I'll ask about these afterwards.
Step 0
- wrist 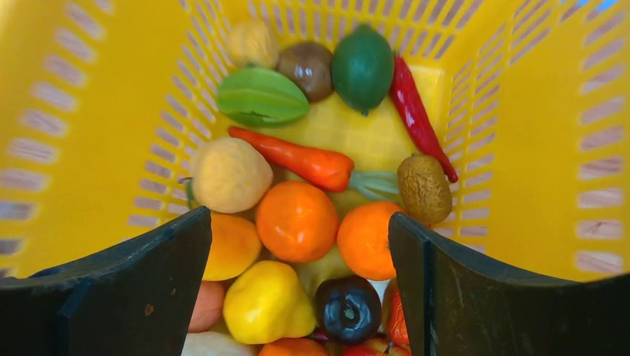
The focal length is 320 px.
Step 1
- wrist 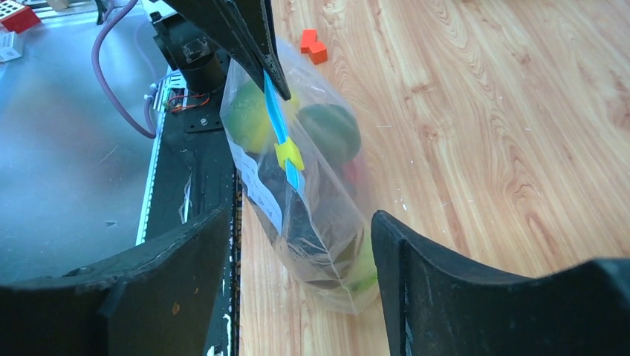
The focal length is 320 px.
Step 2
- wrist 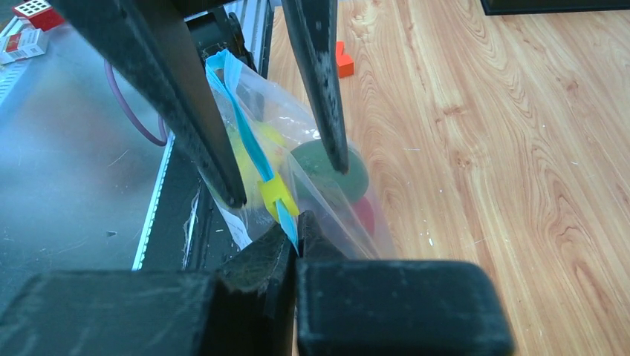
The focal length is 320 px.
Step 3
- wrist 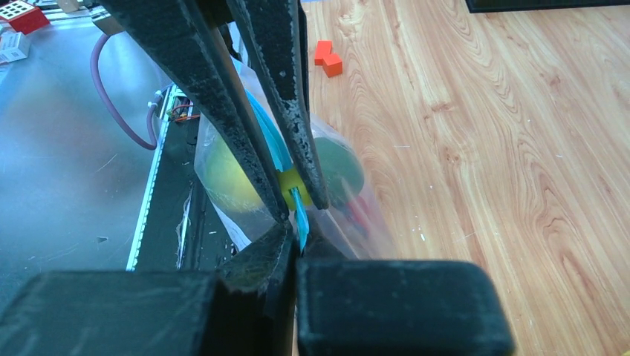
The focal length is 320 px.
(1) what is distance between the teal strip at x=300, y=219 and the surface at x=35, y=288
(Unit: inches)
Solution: 3.3
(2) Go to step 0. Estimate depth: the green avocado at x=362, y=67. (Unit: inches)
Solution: 12.5
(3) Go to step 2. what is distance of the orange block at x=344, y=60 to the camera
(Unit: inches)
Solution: 20.2
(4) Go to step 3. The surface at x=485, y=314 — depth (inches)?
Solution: 1.3
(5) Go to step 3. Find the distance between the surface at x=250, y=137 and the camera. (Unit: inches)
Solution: 3.4
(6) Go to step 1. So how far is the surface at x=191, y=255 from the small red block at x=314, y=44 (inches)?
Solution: 20.3
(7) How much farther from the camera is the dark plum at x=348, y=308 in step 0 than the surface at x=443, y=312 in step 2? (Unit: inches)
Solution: 9.7
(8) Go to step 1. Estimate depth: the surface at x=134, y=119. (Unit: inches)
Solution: 19.6
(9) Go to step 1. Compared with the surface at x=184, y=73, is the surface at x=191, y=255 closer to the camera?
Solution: yes
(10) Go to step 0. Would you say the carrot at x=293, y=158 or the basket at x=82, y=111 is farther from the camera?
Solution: carrot
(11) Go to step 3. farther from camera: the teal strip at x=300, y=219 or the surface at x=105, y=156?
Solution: surface at x=105, y=156
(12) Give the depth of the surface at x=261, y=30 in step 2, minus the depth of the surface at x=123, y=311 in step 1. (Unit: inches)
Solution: 21.7
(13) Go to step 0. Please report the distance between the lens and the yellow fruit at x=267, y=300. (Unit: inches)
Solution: 10.7
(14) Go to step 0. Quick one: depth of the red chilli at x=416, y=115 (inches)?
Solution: 13.6
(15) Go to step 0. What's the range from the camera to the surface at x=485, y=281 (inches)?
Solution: 2.6
